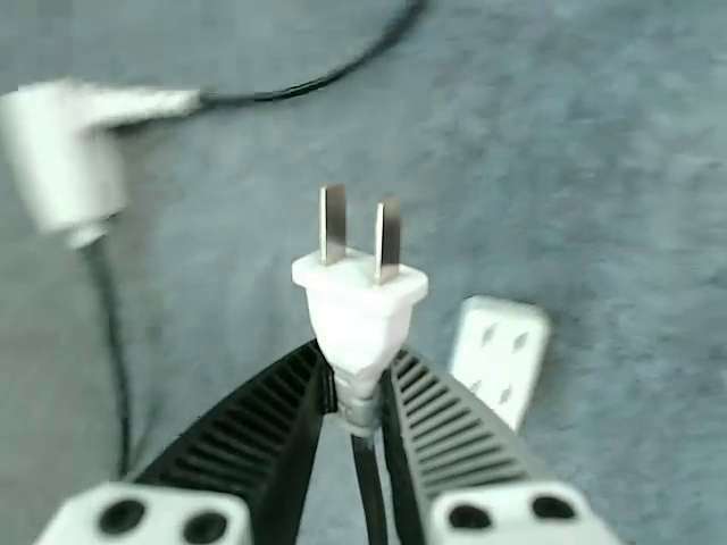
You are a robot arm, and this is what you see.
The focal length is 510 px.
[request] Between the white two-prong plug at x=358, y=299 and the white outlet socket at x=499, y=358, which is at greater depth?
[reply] the white outlet socket
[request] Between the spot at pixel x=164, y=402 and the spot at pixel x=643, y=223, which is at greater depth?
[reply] the spot at pixel x=164, y=402
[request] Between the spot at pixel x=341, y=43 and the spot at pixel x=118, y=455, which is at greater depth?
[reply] the spot at pixel x=118, y=455
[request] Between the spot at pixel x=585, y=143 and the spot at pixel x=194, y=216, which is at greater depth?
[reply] the spot at pixel x=194, y=216
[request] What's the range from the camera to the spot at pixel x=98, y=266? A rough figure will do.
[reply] around 22 centimeters
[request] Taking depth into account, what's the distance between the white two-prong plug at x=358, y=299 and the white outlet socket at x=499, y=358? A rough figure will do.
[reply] around 10 centimeters
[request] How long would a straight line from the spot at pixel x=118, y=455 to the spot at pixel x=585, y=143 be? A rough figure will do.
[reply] around 25 centimeters
